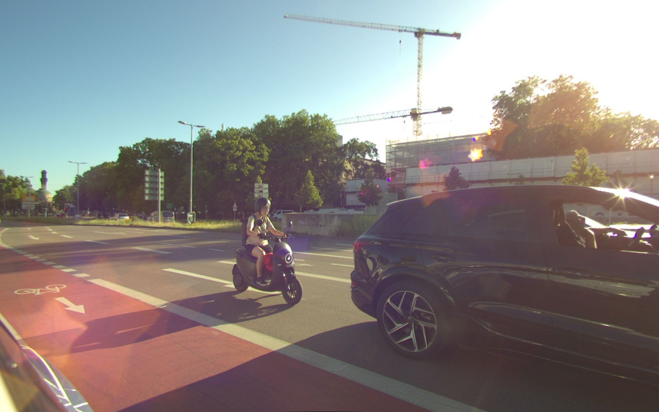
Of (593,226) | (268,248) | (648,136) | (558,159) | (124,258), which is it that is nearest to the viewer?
(593,226)

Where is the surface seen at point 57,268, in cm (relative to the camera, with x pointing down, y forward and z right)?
(165, 920, -718)

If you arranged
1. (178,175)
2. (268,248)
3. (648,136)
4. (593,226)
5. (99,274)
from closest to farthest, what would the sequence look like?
1. (593,226)
2. (268,248)
3. (99,274)
4. (648,136)
5. (178,175)

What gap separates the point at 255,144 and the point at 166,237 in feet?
180

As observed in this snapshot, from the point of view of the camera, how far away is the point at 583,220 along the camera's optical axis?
3.37m

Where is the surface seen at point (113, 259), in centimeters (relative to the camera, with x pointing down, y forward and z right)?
(166, 1079, -665)

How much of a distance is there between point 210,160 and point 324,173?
27.3m

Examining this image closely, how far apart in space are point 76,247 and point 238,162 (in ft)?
168

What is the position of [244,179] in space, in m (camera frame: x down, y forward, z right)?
(-5.12, 70.27, -16.34)

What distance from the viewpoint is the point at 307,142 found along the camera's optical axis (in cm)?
7850

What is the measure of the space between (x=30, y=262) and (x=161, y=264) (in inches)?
170

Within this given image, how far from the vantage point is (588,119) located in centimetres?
4753

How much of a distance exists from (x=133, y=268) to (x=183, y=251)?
375 centimetres

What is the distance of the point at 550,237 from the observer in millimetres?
2781

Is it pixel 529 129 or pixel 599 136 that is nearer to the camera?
pixel 599 136

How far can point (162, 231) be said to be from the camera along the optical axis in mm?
24784

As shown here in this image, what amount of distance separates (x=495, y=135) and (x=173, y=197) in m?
60.7

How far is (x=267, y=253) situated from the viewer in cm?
581

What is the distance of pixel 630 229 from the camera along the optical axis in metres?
3.69

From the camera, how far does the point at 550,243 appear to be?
2.70 metres

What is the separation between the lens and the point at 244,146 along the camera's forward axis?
64.0 metres

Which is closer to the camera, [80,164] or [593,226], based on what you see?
[593,226]

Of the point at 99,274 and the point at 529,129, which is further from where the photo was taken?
the point at 529,129
